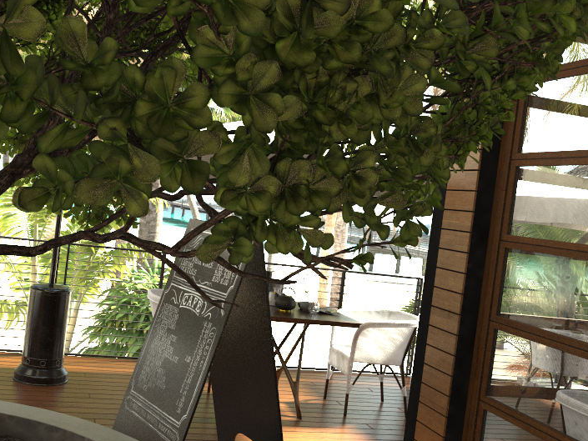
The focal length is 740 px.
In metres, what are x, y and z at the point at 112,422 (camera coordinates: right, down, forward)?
(-1.18, 1.31, 4.74)

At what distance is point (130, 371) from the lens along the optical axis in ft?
20.1

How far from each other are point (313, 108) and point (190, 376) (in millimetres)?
3351

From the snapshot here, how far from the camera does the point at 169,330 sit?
4.06 m

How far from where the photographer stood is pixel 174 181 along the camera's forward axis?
528 mm

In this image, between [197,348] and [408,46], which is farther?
[197,348]

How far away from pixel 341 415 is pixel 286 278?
15.9ft

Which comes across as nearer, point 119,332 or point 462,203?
point 462,203

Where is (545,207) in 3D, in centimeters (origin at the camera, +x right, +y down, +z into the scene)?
(129, -7, 387)

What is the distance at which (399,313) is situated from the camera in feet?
20.4

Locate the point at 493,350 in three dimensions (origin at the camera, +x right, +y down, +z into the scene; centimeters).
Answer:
(110, 72, 415)

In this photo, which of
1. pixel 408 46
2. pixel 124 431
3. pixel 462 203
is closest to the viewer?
pixel 408 46

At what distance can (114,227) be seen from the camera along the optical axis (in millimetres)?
10925

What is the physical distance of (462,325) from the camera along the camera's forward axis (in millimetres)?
4249

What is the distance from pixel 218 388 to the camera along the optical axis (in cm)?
445

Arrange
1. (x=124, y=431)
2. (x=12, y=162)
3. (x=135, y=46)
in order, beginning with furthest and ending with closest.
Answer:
(x=124, y=431), (x=135, y=46), (x=12, y=162)

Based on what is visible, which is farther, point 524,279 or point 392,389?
point 392,389

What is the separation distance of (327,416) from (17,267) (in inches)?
346

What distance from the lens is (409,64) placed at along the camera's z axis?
0.59m

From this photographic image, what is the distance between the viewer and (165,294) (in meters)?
4.25

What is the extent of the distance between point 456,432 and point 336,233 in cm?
2013

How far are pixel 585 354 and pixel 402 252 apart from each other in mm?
48952

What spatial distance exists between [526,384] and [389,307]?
2758 cm
